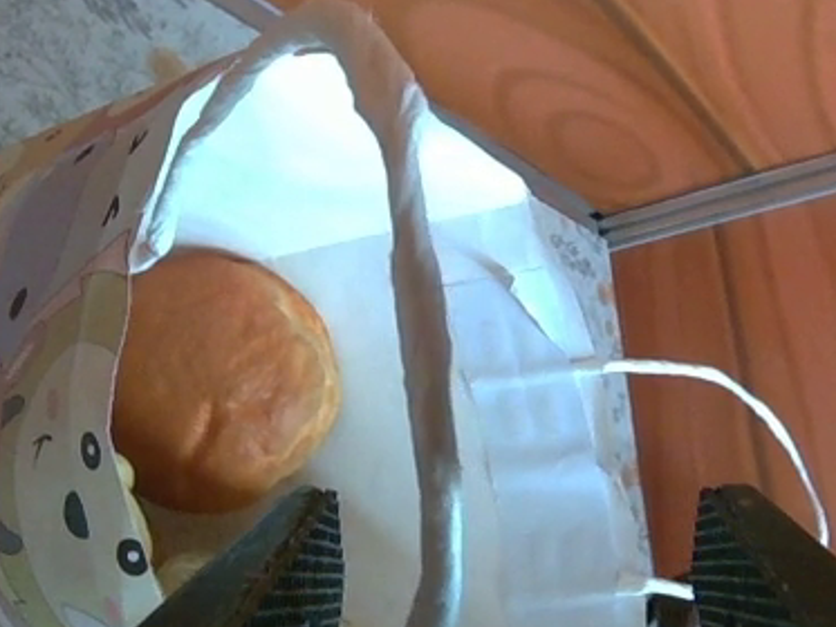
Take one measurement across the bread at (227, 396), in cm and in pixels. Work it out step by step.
True size ≈ 8.5 cm
Edge pixels: (209, 510), (249, 263)
Size in pixels = sqrt((249 - 209)^2 + (510 - 263)^2) = 250 px
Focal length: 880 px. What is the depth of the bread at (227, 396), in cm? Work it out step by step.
Depth = focal length * true size / size in pixels = 880 * 8.5 / 250 = 29.9 cm
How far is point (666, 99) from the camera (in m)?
0.861
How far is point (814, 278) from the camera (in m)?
0.982
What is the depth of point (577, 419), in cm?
28.8
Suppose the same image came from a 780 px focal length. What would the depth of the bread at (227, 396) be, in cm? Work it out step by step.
Depth = focal length * true size / size in pixels = 780 * 8.5 / 250 = 26.5 cm
